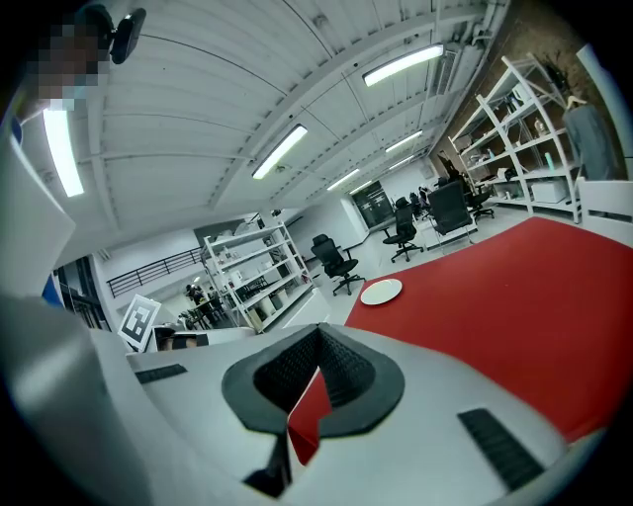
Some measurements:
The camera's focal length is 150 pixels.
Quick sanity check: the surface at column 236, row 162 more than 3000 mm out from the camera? no
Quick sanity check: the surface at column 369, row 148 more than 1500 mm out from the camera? yes
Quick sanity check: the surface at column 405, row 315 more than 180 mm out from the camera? yes
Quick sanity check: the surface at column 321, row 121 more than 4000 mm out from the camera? no
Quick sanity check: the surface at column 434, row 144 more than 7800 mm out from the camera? no
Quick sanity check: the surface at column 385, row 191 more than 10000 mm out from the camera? no
